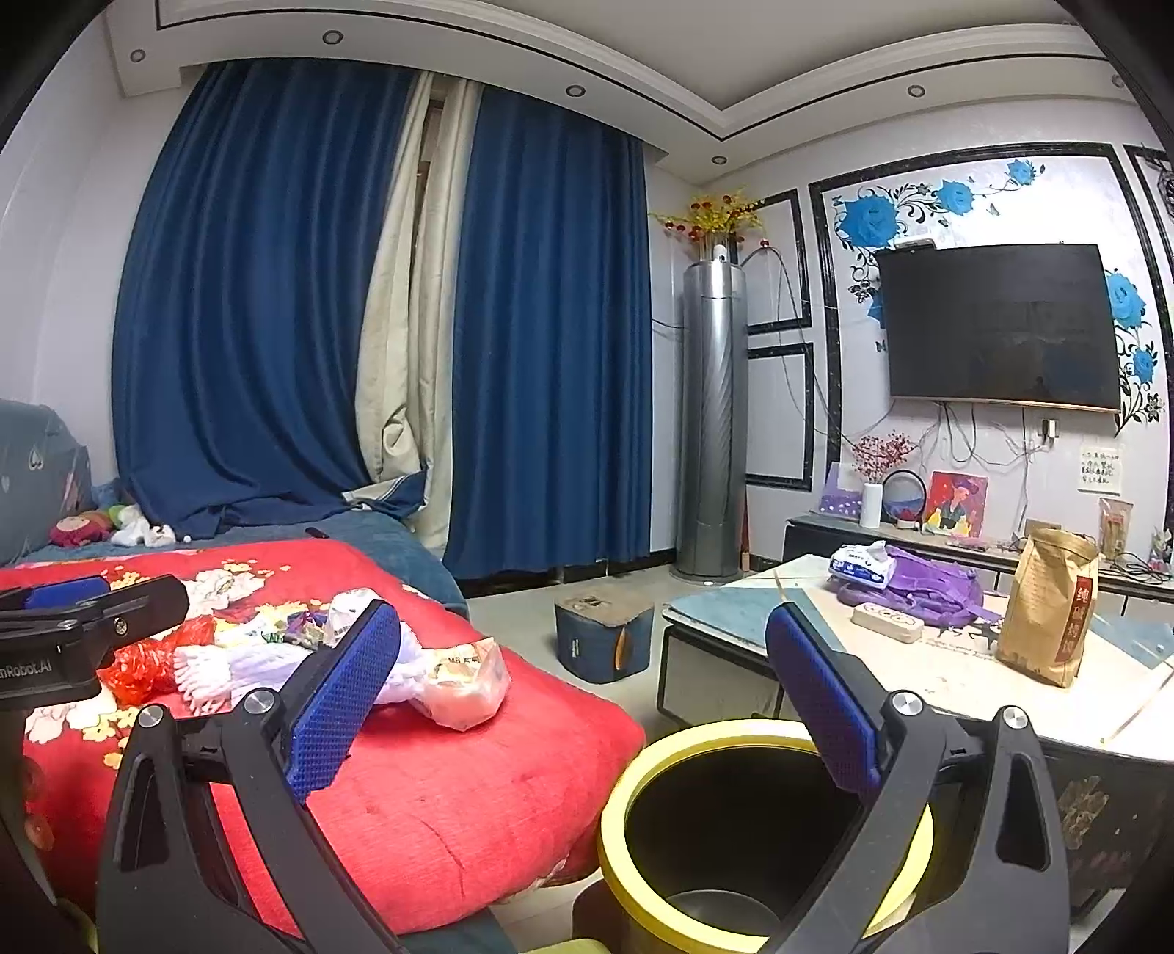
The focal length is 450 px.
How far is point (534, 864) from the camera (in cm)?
20.0
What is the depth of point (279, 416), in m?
1.469
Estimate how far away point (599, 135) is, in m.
2.054
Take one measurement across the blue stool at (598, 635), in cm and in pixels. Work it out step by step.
Physical size ≈ 31.4 cm
Opposite edges: (556, 637), (651, 633)
Apparent size = √((651 - 556)² + (637 - 633)²) = 95 px
